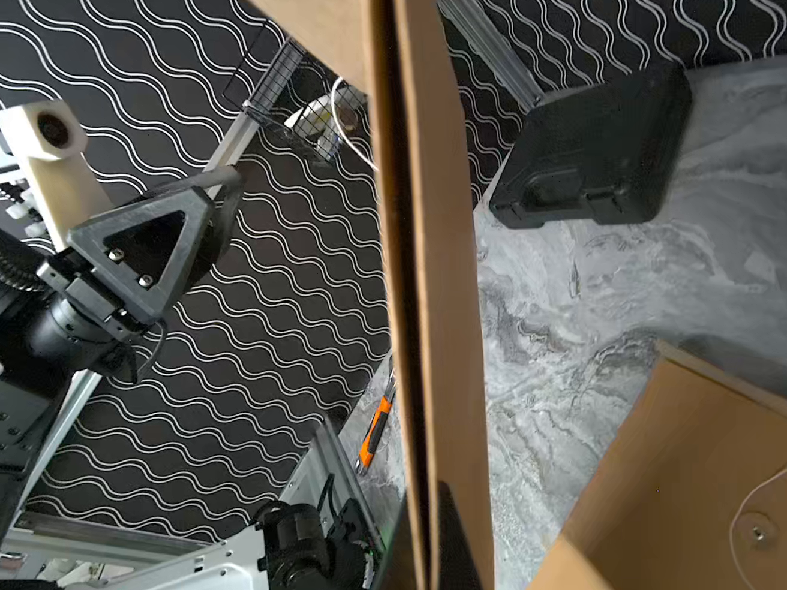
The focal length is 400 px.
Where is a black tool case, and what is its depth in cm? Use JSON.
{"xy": [595, 149], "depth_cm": 50.9}
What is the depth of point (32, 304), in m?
0.29
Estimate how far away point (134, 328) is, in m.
0.28
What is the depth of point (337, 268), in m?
0.74
